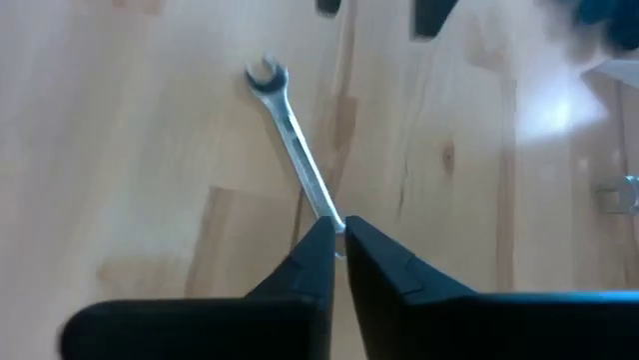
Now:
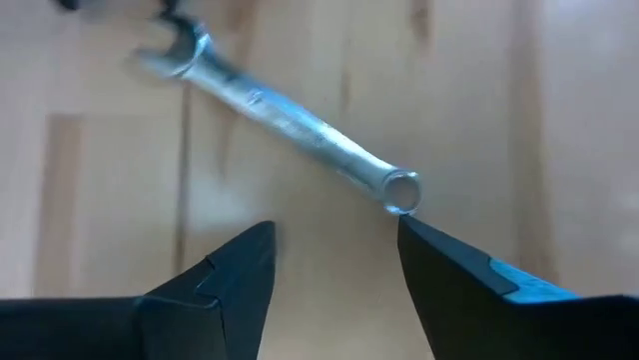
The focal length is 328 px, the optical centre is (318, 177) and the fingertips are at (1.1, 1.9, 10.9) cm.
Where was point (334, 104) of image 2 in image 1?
[394, 208]
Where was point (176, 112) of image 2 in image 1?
[294, 202]
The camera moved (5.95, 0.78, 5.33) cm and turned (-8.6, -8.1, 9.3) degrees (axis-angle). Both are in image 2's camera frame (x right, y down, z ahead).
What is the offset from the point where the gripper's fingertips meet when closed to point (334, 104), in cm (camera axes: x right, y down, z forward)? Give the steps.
In image 1: (394, 208)
Lens distortion: small
Without the rotation = (394, 208) rotated by (8.6, 8.1, -9.3) degrees = (445, 142)
Disparity in x = 445 - 334 = 111 px
Pixels from centre = 445 - 318 = 127 px
Depth = (focal length * move right - pixels from centre * move ahead) / disparity = (328 * 5.95 - 127 * 5.33) / 111 = (1951.6 - 676.91) / 111 = 1274.69 / 111 = 11.5 cm
Right of the camera = (x - centre x) * depth / focal length = (334 - 318) * 11.5 / 328 = 0.6 cm
Down from the camera = (y - centre y) * depth / focal length = (104 - 177) * 11.5 / 328 = -2.6 cm
Offset = (right, down, depth) - fingertips = (0.6, -2.6, 11.5) - (1.1, 1.9, 10.9) = (-0.5, -4.5, 0.6) cm
Would closing now pinch that exact spot? no
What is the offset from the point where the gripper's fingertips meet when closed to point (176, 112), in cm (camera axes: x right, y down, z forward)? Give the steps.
In image 1: (294, 202)
Lens distortion: small
Without the rotation = (294, 202) rotated by (8.6, 8.1, -9.3) degrees = (341, 153)
Disparity in x = 341 - 176 = 165 px
Pixels from centre = 341 - 318 = 23 px
Depth = (focal length * move right - pixels from centre * move ahead) / disparity = (328 * 5.95 - 23 * 5.33) / 165 = (1951.6 - 122.59) / 165 = 1829.01 / 165 = 11.1 cm
Right of the camera = (x - centre x) * depth / focal length = (176 - 318) * 11.1 / 328 = -4.8 cm
Down from the camera = (y - centre y) * depth / focal length = (112 - 177) * 11.1 / 328 = -2.2 cm
Offset = (right, down, depth) - fingertips = (-4.8, -2.2, 11.1) - (1.1, 1.9, 10.9) = (-5.9, -4.1, 0.2) cm
Would closing now pinch that exact spot? no
